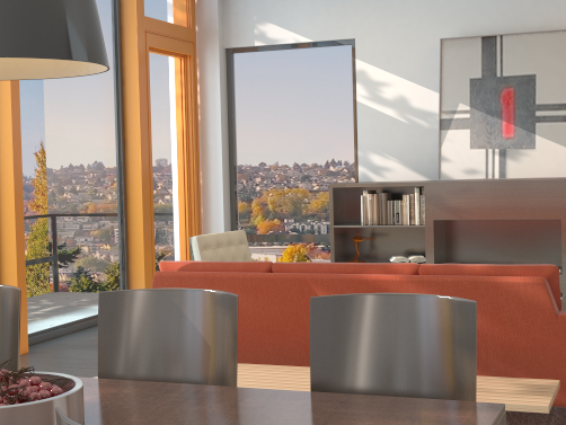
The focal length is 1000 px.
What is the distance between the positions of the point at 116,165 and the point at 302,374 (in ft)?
15.7

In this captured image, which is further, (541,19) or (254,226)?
(254,226)

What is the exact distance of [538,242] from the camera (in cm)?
868

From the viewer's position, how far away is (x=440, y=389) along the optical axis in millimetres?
2814

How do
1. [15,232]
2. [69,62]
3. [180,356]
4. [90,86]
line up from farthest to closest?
[90,86], [15,232], [180,356], [69,62]

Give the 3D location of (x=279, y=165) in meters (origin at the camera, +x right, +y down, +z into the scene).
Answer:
(-0.04, -0.49, 10.26)

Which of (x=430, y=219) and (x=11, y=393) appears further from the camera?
(x=430, y=219)

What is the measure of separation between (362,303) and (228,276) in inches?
89.2

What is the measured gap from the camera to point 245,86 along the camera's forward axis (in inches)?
407

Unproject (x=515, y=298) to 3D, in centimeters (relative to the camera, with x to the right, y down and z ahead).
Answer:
(107, 39, 464)

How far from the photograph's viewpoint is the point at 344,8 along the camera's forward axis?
9.86 m

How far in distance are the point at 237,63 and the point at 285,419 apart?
814cm

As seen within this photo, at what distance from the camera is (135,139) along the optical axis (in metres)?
9.12

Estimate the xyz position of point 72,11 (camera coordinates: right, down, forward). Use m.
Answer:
(-0.49, -0.47, 2.31)

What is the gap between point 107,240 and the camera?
29.3 ft

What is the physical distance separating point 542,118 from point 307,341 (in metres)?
4.74

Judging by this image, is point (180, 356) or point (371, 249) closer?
point (180, 356)

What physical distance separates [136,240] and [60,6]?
698 cm

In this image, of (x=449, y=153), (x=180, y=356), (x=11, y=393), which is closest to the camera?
(x=11, y=393)

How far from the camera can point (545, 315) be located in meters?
4.62

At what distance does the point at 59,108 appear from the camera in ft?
26.9

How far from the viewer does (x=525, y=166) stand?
8.99 meters

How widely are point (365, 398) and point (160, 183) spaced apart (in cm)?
717
